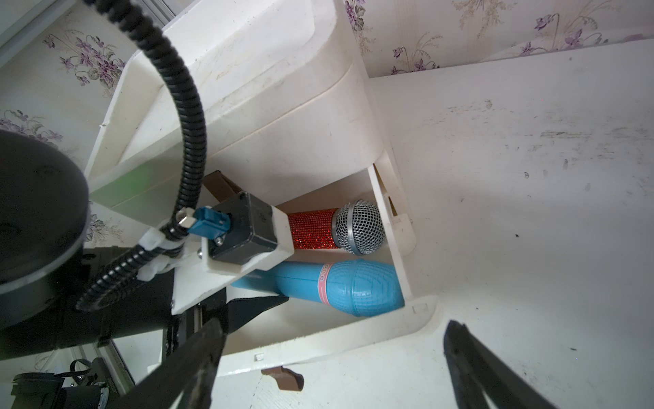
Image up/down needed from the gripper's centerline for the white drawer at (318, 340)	Down.
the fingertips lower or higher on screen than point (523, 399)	Higher.
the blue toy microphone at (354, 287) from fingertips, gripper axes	Right 0.8 inches, down 2.3 inches, forward 3.2 inches.
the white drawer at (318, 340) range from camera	6.3 inches.
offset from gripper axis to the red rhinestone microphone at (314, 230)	Left 0.7 inches, down 1.7 inches.
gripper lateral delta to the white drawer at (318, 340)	Left 0.3 inches.
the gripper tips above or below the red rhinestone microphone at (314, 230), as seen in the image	Below.
